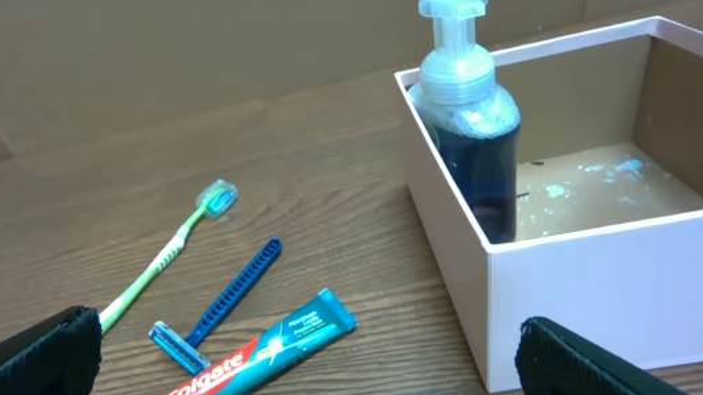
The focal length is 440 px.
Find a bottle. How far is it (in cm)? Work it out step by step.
Position in the image: (466, 107)
Edges: (425, 125), (515, 101)
Apparent size = sqrt((515 - 425)^2 + (125 - 101)^2) = 93 px
Physical size: about 5.2 cm
Distance from the camera = focal length * physical size / apparent size = 440 * 5.2 / 93 = 24.6 cm
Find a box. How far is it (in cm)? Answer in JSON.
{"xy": [617, 264], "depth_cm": 17.5}
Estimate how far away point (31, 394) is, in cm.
7.3
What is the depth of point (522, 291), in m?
0.18
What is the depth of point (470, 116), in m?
0.25
